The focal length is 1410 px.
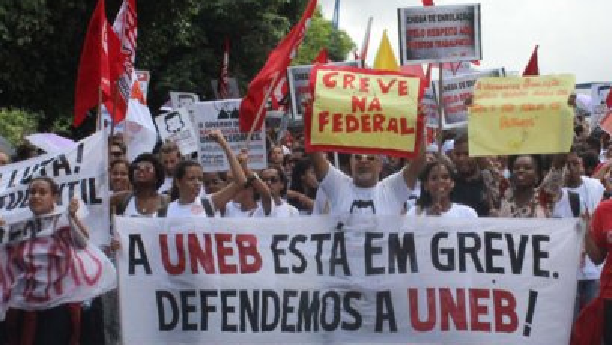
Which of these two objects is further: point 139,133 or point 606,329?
point 139,133

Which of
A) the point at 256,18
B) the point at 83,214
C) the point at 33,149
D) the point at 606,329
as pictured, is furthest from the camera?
the point at 256,18

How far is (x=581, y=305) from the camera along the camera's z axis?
10.2 m

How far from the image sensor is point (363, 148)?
28.6 feet

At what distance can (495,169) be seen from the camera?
12124 mm

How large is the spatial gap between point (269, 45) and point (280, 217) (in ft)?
94.5

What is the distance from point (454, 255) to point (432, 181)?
475mm

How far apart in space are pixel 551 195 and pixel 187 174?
249cm

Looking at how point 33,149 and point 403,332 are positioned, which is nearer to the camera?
point 403,332

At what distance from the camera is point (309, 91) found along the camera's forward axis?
903cm

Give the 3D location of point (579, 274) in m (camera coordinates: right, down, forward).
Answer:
(1.83, 0.68, 9.36)

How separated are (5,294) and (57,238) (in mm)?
500

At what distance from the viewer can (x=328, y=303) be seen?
8.71m

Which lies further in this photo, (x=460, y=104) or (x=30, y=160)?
(x=460, y=104)

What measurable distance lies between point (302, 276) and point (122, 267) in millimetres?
1180

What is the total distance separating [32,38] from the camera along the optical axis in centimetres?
2165

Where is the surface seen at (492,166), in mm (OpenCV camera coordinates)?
(1616, -52, 12140)

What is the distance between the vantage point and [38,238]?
30.4 ft

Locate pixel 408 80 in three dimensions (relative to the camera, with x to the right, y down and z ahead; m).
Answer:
(0.65, -0.58, 8.94)

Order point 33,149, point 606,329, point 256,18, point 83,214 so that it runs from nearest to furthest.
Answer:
point 606,329, point 83,214, point 33,149, point 256,18

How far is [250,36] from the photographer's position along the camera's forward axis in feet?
124

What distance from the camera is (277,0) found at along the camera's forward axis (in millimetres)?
36998

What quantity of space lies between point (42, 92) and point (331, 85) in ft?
52.5
